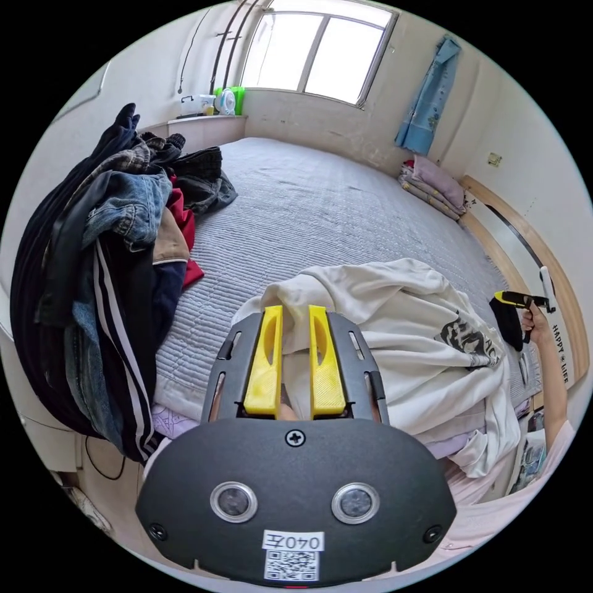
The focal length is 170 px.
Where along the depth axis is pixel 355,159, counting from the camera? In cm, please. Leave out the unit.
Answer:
136.1
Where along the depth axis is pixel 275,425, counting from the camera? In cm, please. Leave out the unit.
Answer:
4.9
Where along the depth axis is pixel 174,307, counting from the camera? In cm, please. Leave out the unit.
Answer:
21.2
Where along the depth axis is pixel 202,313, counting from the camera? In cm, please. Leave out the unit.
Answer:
23.4
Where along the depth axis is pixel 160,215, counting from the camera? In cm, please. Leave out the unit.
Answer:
18.8
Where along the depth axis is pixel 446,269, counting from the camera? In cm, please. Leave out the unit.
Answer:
51.7
